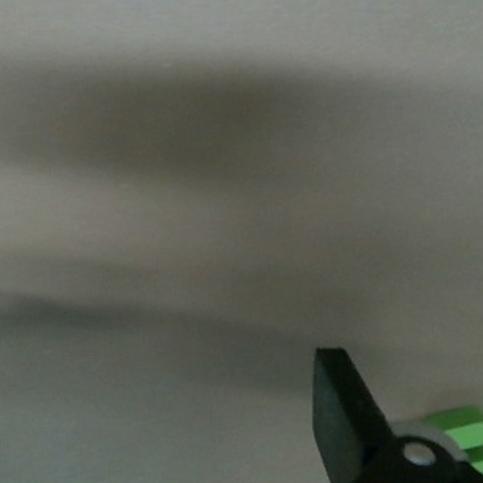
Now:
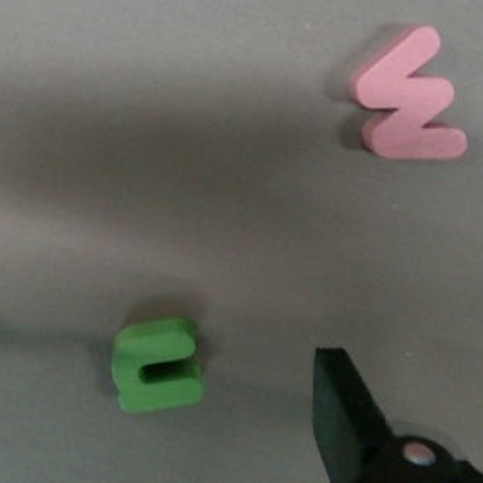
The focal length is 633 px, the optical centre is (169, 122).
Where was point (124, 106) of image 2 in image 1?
[423, 238]
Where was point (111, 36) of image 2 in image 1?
[412, 183]
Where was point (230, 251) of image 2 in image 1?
out of view
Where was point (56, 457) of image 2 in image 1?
out of view
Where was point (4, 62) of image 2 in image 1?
[321, 213]
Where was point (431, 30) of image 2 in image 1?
out of view
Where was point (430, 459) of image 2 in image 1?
on the gripper
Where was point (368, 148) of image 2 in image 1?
out of view
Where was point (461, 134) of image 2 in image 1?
out of view
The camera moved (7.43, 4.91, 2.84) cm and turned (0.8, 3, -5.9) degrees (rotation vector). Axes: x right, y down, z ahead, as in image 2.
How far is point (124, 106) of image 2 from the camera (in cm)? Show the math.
In image 1: (423, 238)
Lens distortion: small
With the camera's turn undone = (423, 238) rotated by (-0.8, -3, 5.9) degrees = (373, 268)
Disparity in x = 373 − 124 = 249 px
Pixels from centre = 373 − 169 = 204 px
Depth = (focal length × move right − pixels from centre × move ahead) / disparity = (633 × 7.43 − 204 × 2.84) / 249 = (4703.19 − 579.36) / 249 = 4123.83 / 249 = 16.6 cm
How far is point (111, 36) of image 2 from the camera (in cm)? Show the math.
In image 1: (412, 183)
Lens distortion: small
With the camera's turn undone = (412, 183) rotated by (-0.8, -3, 5.9) degrees = (367, 213)
Disparity in x = 367 − 111 = 256 px
Pixels from centre = 367 − 169 = 198 px
Depth = (focal length × move right − pixels from centre × move ahead) / disparity = (633 × 7.43 − 198 × 2.84) / 256 = (4703.19 − 562.32) / 256 = 4140.87 / 256 = 16.2 cm
